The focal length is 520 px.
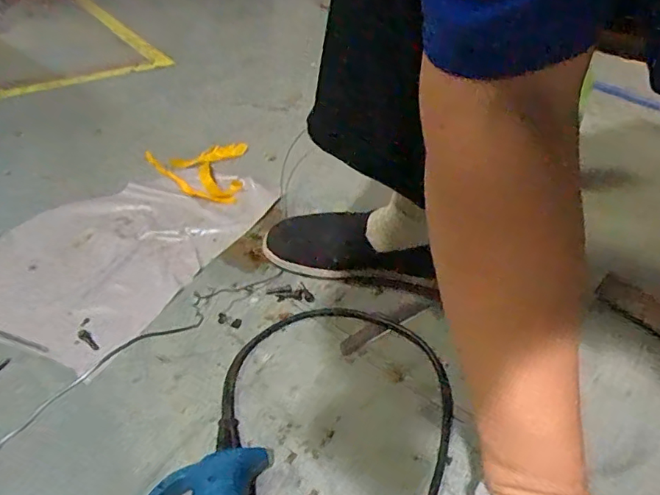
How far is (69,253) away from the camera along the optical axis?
0.685 metres

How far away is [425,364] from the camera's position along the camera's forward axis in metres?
0.515

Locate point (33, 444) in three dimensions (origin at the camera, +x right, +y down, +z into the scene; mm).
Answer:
(-264, 176, 465)

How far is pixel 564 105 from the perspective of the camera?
0.952 feet

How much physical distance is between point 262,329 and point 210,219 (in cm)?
24.6

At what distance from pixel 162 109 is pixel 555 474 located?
1.110 metres

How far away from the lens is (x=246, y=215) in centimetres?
76.3

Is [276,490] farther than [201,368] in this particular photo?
No

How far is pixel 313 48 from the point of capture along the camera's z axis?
217.6cm

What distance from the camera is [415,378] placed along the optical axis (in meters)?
0.507

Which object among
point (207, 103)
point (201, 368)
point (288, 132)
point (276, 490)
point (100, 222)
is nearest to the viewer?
point (276, 490)

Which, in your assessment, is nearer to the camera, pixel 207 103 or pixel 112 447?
pixel 112 447

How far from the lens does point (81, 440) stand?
1.519ft

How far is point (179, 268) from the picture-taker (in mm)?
668

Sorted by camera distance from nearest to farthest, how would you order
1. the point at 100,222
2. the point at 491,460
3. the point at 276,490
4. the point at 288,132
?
the point at 491,460, the point at 276,490, the point at 100,222, the point at 288,132

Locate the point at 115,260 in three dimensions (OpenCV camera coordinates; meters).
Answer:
(-0.276, 0.016, 0.671)

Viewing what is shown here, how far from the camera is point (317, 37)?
2262mm

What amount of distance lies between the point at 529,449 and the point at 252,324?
0.342 meters

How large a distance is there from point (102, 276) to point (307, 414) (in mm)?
329

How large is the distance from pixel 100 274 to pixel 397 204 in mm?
378

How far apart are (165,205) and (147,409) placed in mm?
374

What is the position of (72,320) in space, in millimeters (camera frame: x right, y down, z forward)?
(-292, 82, 590)

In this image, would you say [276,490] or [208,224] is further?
[208,224]
